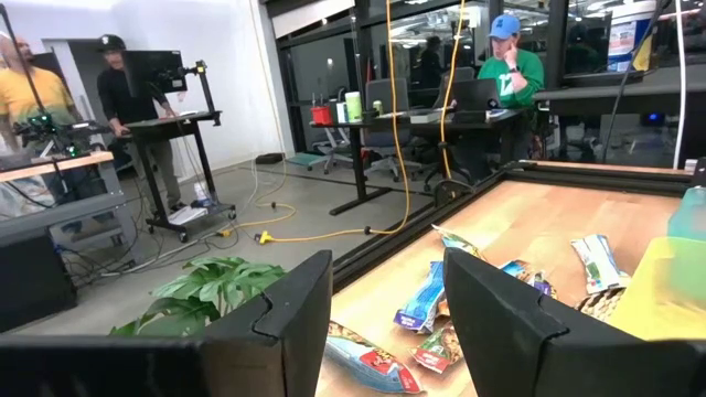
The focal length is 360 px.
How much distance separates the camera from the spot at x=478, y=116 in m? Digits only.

1.70

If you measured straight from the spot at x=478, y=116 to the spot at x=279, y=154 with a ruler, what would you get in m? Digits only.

4.19

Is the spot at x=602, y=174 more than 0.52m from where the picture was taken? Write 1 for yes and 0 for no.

1

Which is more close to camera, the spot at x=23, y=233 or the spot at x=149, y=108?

spot at x=23, y=233

